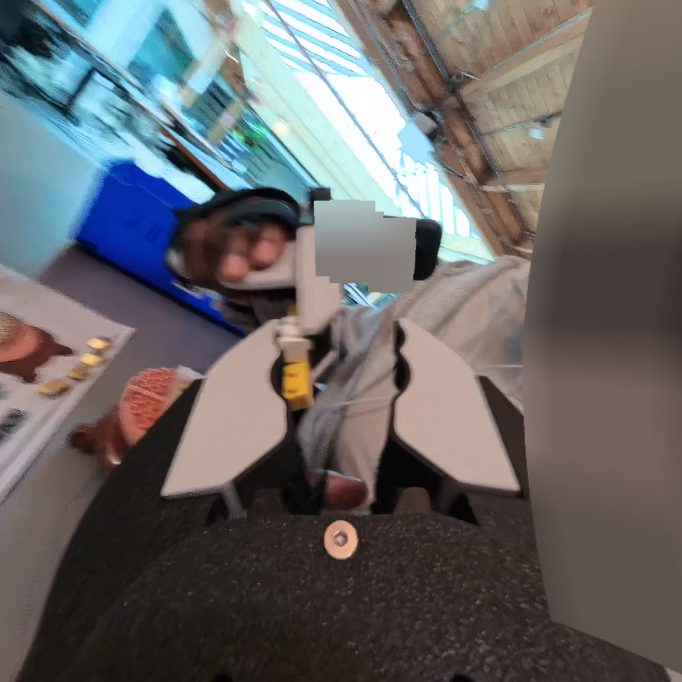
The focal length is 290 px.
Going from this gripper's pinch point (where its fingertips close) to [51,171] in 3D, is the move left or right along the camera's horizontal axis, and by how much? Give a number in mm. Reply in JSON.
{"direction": "left", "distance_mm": 436}

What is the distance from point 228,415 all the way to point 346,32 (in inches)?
226.49

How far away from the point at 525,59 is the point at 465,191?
6.075ft

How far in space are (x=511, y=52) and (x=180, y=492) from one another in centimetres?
426.4

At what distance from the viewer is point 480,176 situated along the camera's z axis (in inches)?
165.74

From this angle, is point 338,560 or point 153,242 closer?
point 338,560

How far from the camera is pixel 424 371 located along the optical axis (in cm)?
9.3

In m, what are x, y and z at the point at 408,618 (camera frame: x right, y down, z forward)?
(0.010, 0.040, 0.041)

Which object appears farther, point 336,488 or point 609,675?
point 336,488

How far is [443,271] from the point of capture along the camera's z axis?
36.5 centimetres

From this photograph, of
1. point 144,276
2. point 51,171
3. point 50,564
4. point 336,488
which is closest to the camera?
point 50,564

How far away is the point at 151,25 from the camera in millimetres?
4054

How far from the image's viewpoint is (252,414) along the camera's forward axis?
0.08m

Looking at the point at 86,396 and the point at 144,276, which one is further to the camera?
the point at 144,276

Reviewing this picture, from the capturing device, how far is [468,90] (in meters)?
3.23

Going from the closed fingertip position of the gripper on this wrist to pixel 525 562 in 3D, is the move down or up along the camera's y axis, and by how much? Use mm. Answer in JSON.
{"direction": "down", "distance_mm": 46}

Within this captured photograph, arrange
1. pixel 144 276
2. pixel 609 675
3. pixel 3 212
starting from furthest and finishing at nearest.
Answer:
pixel 144 276 → pixel 3 212 → pixel 609 675

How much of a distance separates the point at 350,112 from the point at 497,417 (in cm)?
569.3

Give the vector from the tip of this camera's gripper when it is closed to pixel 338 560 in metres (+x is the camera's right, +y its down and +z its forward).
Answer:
(-0.001, 0.045, -0.097)

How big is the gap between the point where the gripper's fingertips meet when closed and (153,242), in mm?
340

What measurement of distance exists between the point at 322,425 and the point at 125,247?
32.8 centimetres

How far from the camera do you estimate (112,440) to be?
177mm

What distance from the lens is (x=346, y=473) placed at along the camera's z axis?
0.23 meters

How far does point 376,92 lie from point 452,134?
1616 mm

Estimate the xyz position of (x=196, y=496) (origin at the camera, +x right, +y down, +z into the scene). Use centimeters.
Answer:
(-3.1, 3.3, 6.1)

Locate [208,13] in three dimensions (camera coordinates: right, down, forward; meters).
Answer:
(-1.905, -4.699, 4.108)

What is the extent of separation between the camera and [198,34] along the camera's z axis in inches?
164.20
